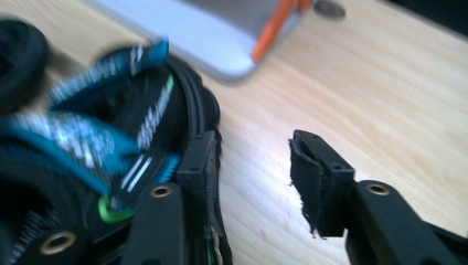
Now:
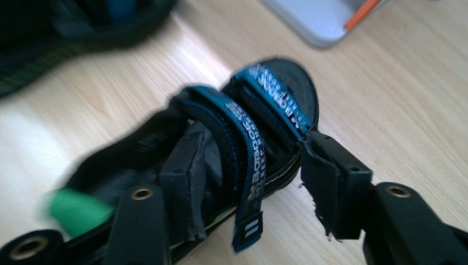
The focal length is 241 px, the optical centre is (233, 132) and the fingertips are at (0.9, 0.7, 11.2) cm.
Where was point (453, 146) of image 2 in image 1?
[393, 157]
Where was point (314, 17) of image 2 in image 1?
[215, 52]
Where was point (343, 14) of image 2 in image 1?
[247, 44]
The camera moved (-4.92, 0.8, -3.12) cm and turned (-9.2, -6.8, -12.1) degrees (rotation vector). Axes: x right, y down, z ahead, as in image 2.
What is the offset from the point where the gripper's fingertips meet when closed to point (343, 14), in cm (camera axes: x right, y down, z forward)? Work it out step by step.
Same point in image 1: (247, 44)
Lens distortion: small
Without the rotation = (247, 44) rotated by (9.2, 6.8, 12.1) degrees = (302, 4)
Shift in x = 302 - 343 = -41 px
Pixels from centre = 302 - 233 = 69 px
Depth = (focal length · move right - pixels from centre · move ahead) / shift = (241 · (-4.92) - 69 · (-3.12)) / (-41) = (-1185.72 - (-215.28)) / (-41) = -970.44 / (-41) = 23.7 cm
Right of the camera = (x - centre x) · depth / focal length = (343 - 233) · 23.7 / 241 = 10.8 cm
Down from the camera = (y - centre y) · depth / focal length = (14 - 132) · 23.7 / 241 = -11.6 cm
Offset = (right, down, depth) - fingertips = (10.8, -11.6, 23.7) - (0.9, 0.7, 11.2) = (9.9, -12.3, 12.5) cm
Would closing now pinch that exact spot? no
